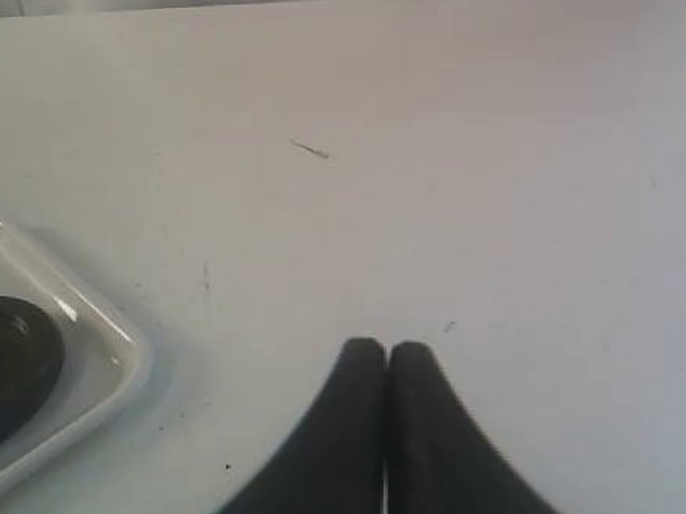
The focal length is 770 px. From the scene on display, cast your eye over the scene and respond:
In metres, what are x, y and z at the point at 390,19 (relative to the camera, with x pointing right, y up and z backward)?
(0.043, 0.214, -0.677)

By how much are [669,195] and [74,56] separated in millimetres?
515

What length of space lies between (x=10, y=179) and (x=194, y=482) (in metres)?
0.299

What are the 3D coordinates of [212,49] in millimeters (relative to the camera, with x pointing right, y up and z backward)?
(-114, 182, -668)

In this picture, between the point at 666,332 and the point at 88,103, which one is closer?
the point at 666,332

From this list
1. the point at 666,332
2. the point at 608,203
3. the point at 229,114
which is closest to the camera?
the point at 666,332

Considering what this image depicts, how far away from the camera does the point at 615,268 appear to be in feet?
1.270

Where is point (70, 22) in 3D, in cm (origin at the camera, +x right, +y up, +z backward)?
(-26.3, 22.7, -74.6)

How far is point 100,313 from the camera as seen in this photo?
1.310ft

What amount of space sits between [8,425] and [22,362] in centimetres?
3.0

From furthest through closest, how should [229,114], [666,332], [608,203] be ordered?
[229,114], [608,203], [666,332]

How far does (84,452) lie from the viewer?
13.56 inches

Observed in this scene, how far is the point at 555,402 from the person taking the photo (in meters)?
0.329

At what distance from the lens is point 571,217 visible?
1.390 ft

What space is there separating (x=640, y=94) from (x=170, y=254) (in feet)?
1.089

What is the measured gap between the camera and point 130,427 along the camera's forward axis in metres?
0.352

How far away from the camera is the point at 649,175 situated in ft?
1.461

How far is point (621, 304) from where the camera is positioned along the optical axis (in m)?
0.368

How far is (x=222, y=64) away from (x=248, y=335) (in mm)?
328

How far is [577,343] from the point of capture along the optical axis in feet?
1.157

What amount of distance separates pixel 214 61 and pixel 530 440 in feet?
1.470

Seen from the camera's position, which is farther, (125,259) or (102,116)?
(102,116)

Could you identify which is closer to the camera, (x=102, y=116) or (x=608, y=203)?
(x=608, y=203)
